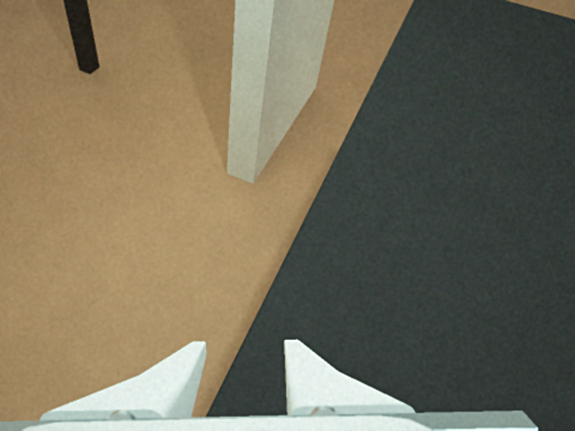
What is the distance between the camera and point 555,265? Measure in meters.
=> ~0.4m.
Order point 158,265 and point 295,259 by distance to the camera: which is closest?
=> Point 295,259.
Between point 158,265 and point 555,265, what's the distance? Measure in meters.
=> ~1.0m.
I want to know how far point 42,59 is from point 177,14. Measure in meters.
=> ~0.7m.
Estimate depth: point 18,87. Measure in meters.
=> ~1.7m.
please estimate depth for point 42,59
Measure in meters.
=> ~1.8m.
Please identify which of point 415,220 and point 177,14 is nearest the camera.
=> Point 415,220.
